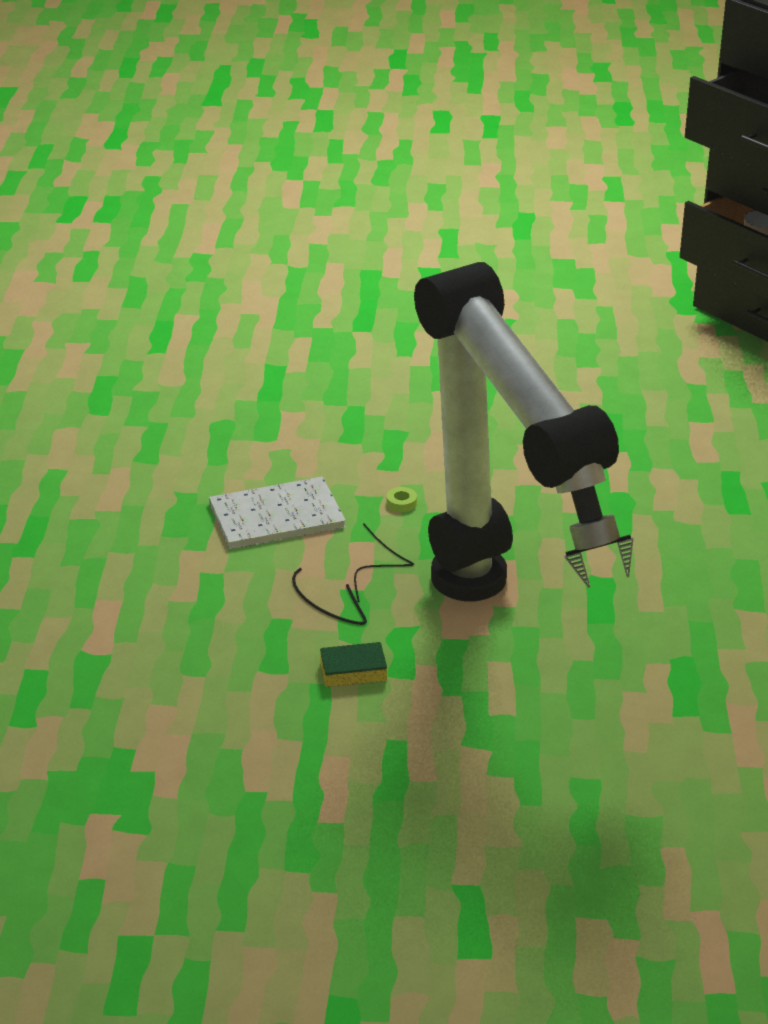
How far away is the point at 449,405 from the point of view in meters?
3.48

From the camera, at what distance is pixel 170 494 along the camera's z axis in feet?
12.92

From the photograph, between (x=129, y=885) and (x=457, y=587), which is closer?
(x=129, y=885)

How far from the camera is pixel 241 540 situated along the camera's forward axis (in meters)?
3.79

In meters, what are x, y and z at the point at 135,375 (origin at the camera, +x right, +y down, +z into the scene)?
(-0.549, -0.302, 4.313)

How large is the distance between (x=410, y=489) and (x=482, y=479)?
387mm

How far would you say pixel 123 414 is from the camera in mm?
4183

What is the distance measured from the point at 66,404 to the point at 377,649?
3.613 feet

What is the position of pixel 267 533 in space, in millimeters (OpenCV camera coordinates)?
(-227, 42, 3800)

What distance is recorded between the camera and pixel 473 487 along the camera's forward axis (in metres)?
3.56

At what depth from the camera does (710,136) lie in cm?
418.4

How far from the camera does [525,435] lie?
325.1 centimetres

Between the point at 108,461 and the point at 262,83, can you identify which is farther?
the point at 262,83

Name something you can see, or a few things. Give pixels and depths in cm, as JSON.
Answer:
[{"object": "book", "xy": [276, 512], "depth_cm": 385.8}]

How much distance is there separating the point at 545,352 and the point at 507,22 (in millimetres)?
1983

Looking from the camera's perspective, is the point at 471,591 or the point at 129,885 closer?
the point at 129,885

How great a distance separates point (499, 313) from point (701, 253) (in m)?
1.11

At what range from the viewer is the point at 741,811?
3.20 metres
